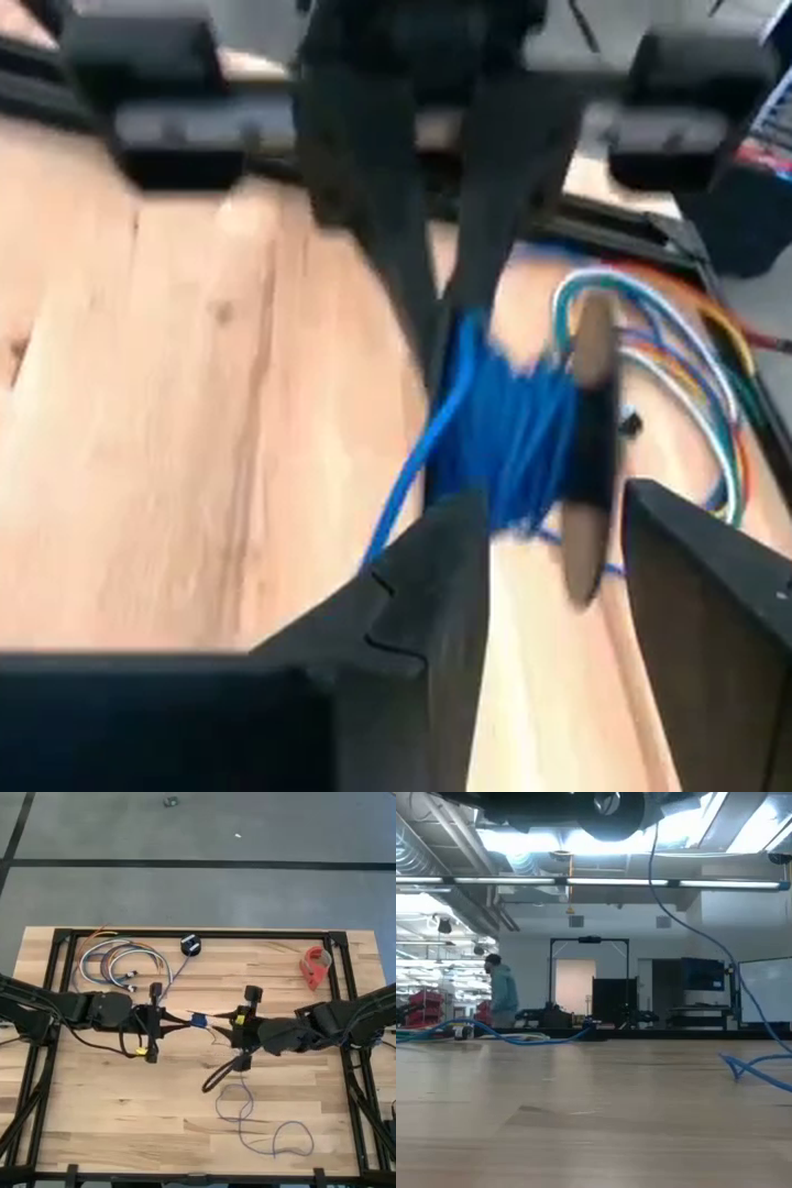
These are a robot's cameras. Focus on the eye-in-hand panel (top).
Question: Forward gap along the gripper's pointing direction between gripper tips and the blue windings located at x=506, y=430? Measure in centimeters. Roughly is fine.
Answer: The blue windings located at x=506, y=430 is 5 cm ahead.

